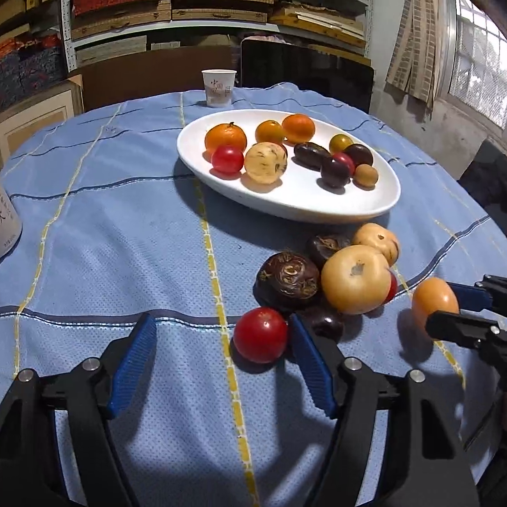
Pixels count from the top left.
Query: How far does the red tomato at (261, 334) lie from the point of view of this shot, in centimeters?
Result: 11 cm
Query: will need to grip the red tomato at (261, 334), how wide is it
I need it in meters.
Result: 0.03 m
